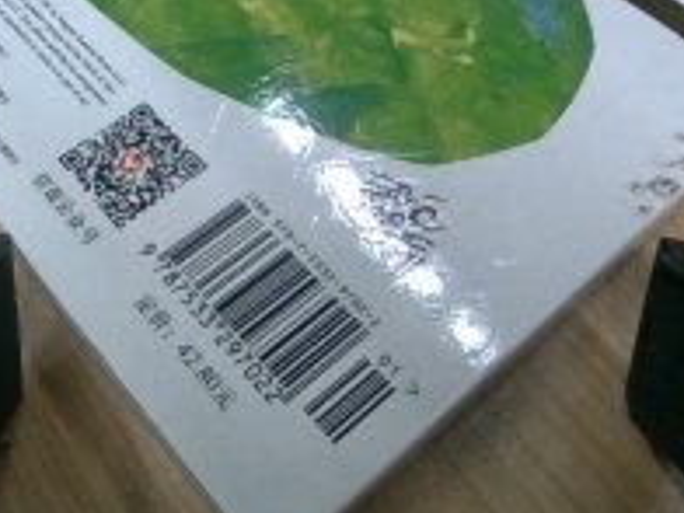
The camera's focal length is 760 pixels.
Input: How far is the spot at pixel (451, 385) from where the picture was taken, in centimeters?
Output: 9.4 centimeters
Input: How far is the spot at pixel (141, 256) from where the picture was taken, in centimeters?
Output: 9.6 centimeters
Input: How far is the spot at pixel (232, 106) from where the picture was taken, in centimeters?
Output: 9.5 centimeters
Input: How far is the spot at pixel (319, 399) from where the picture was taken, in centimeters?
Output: 9.2 centimeters
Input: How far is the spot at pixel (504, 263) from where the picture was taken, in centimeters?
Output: 8.9 centimeters
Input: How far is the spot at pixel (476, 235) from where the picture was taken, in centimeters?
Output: 9.0 centimeters
